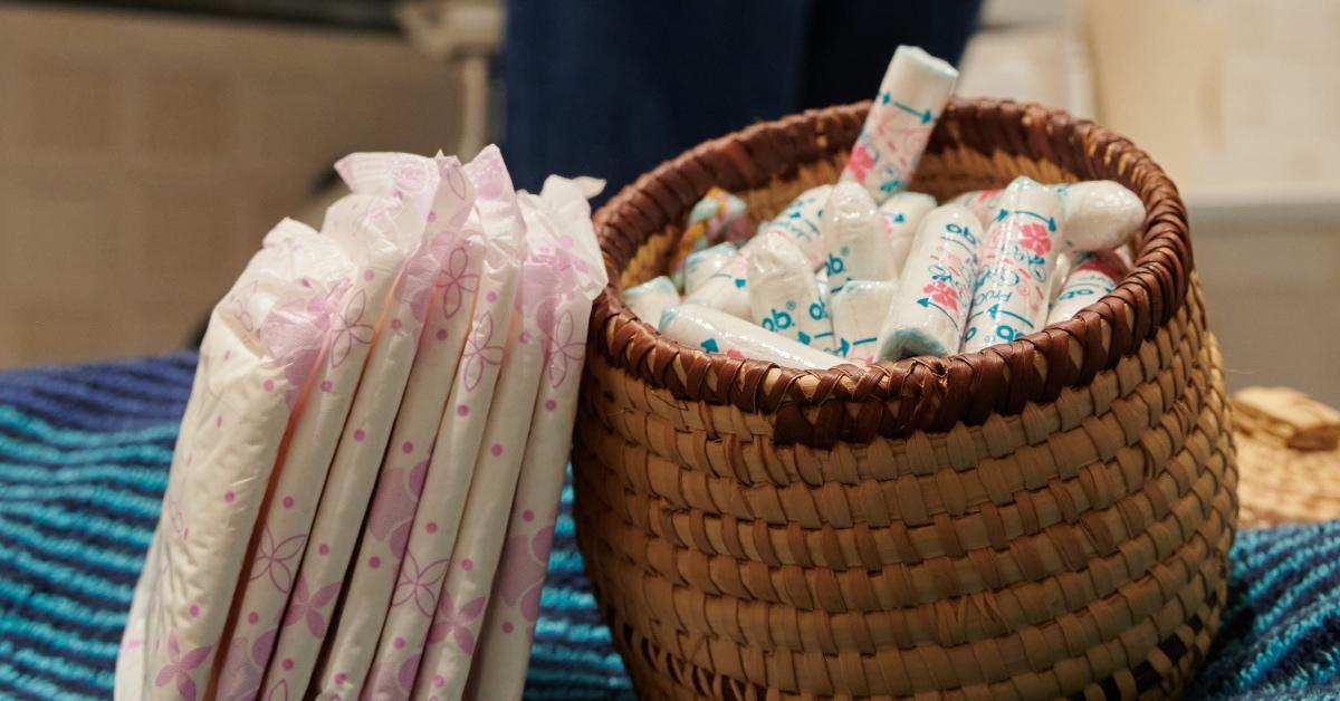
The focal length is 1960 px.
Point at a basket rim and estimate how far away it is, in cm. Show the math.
Pixel: (910, 377)
Opposite edges: (594, 307), (1188, 259)
Apparent span = sqrt((1188 - 594)^2 + (307 - 259)^2) = 596 px
Actual span ≈ 16.5 cm
Distance from the camera = focal length * actual span / apparent span = 1960 * 16.5 / 596 = 54.3 cm
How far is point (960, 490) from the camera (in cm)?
52.5
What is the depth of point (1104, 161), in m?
0.625
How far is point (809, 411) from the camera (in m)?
0.521
